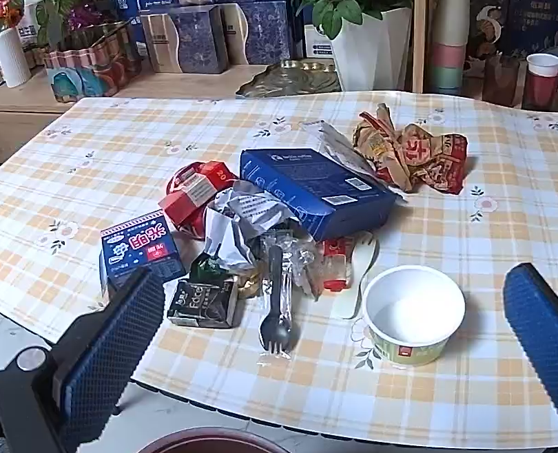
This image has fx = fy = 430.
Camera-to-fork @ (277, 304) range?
16 inches
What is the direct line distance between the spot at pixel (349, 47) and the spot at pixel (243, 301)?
20 inches
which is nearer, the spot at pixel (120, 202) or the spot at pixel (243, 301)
the spot at pixel (243, 301)
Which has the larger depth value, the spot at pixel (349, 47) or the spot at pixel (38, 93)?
the spot at pixel (38, 93)
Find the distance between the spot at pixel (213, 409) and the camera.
14 inches
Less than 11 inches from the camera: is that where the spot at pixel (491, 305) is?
no
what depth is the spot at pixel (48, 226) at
22 inches
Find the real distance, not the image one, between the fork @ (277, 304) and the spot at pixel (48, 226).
15 inches
